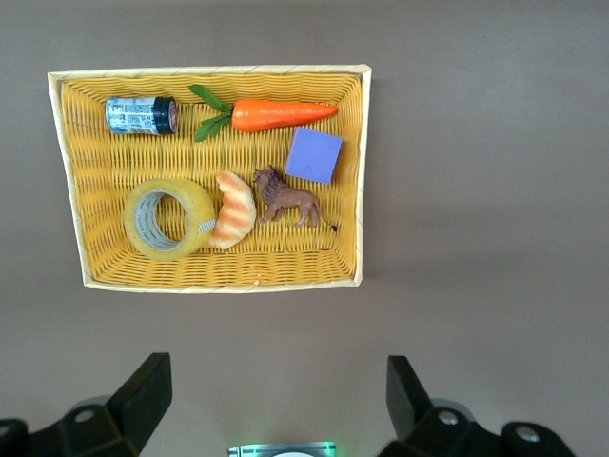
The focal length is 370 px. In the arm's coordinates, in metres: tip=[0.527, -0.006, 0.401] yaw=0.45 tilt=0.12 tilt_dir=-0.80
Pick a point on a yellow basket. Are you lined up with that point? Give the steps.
Yellow basket: at (361, 171)
Where the gripper would land: (287, 211)
Error right in the picture: about 0.098 m
Error up in the picture: about 0.060 m
Picture right, in the arm's axes = (cos(yaw), sin(yaw)) = (cos(0.45), sin(0.45)) = (0.900, 0.435)
Picture up, in the arm's axes = (-sin(yaw), cos(yaw)) = (-0.435, 0.900)
Move = error right * picture right + error up * picture up = 0.098 * (0.900, 0.435) + 0.060 * (-0.435, 0.900) = (0.062, 0.097) m
New position = tip + move = (0.527, -0.006) + (0.062, 0.097) = (0.589, 0.091) m
Length of the move = sqrt(0.062^2 + 0.097^2) = 0.115 m
Lined up (within 0.02 m)? 0.115 >= 0.02, so no
